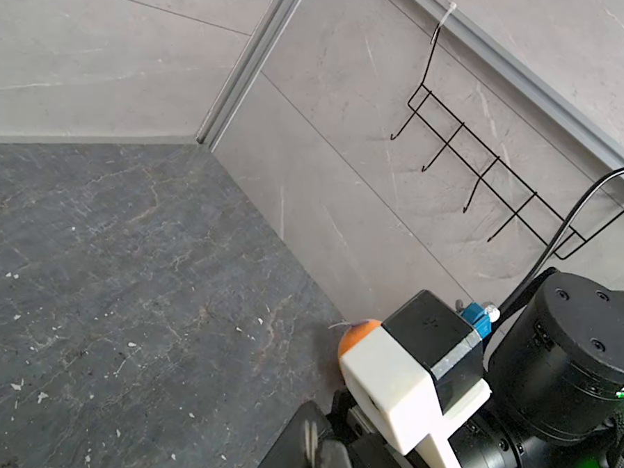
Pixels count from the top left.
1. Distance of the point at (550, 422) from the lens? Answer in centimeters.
22.9 cm
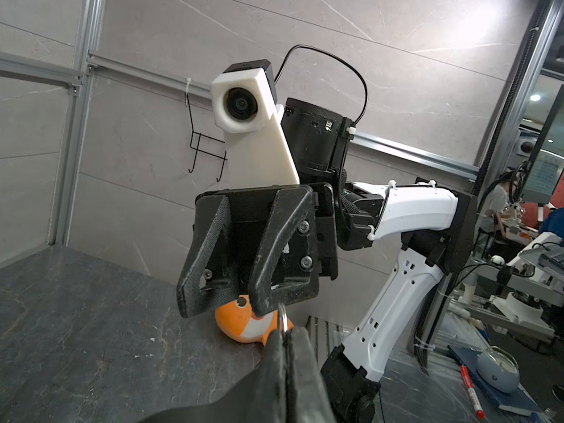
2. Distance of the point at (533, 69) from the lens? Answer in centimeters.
61.6 cm
